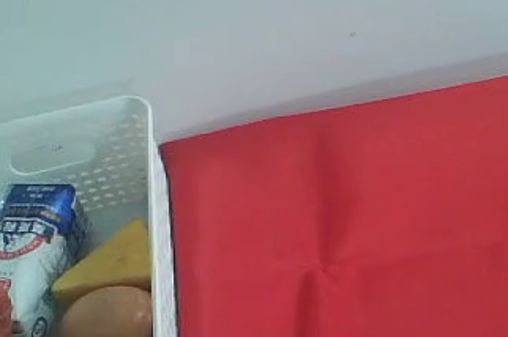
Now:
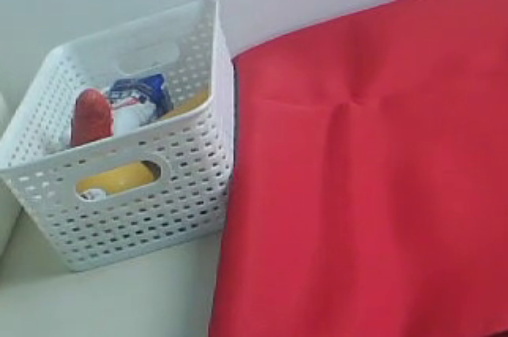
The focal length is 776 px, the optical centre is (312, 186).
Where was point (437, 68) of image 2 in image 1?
[426, 227]
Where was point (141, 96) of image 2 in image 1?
[46, 230]
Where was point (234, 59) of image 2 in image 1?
[165, 151]
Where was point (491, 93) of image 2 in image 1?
[495, 294]
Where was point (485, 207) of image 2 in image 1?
out of view
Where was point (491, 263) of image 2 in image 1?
out of view
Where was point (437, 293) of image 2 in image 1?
out of view
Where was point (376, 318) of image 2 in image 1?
out of view
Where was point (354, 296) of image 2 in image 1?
out of view
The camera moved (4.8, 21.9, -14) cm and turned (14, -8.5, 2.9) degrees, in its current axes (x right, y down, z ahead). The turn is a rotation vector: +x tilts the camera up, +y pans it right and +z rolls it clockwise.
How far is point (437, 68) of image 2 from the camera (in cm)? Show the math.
In image 1: (426, 227)
Lens distortion: small
With the camera's turn undone = (426, 227) rotated by (-14, 8.5, -2.9) degrees = (563, 419)
Disparity in y = 419 - 68 = 351 px
Pixels from centre = 419 - 186 = 233 px
Depth = (focal length * move down - pixels from centre * move ahead) / disparity = (776 * 21.9 - 233 * (-14)) / 351 = (16994.4 - (-3262)) / 351 = 20256.4 / 351 = 57.7 cm
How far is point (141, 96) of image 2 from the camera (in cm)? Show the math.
In image 1: (46, 230)
Lens distortion: small
With the camera's turn undone = (46, 230) rotated by (-14, 8.5, -2.9) degrees = (168, 432)
Disparity in y = 432 - 96 = 336 px
Pixels from centre = 432 - 186 = 246 px
Depth = (focal length * move down - pixels from centre * move ahead) / disparity = (776 * 21.9 - 246 * (-14)) / 336 = (16994.4 - (-3444)) / 336 = 20438.4 / 336 = 60.8 cm
